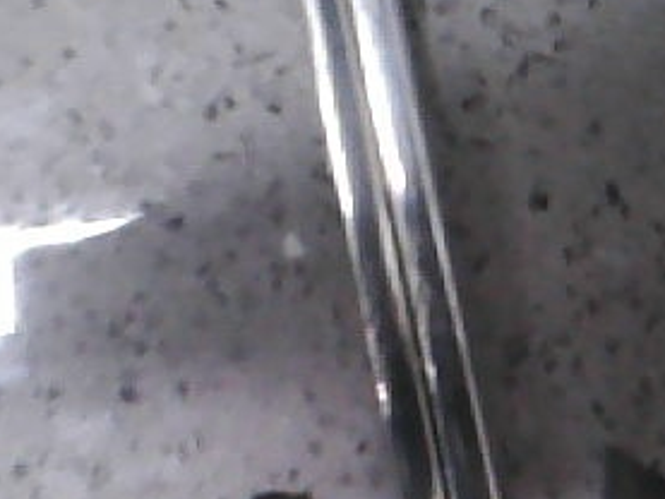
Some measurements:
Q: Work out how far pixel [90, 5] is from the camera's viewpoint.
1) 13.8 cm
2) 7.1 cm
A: 1
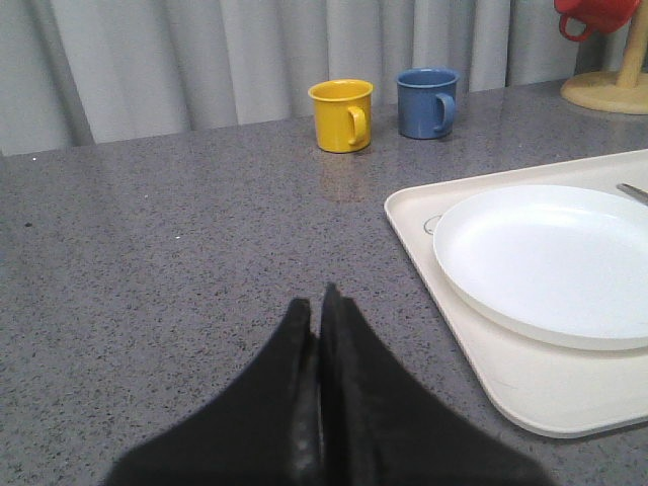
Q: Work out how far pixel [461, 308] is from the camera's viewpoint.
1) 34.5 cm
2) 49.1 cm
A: 1
